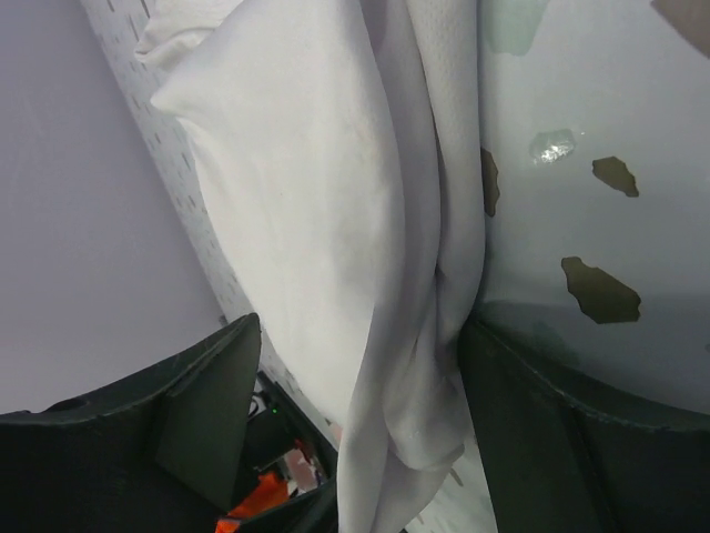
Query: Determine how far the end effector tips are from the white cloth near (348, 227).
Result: ~3.7 centimeters
